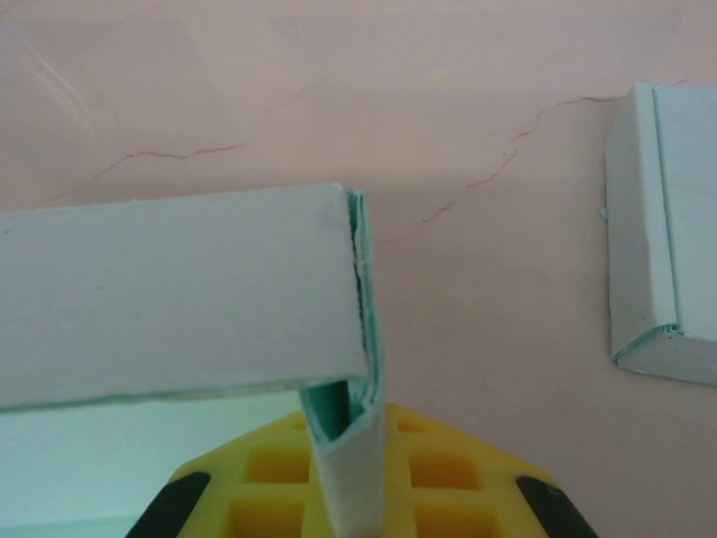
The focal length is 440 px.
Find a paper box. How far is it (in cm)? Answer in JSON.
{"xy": [661, 156], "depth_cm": 15.5}
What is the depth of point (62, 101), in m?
0.296
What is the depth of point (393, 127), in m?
0.235
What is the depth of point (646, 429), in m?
0.155
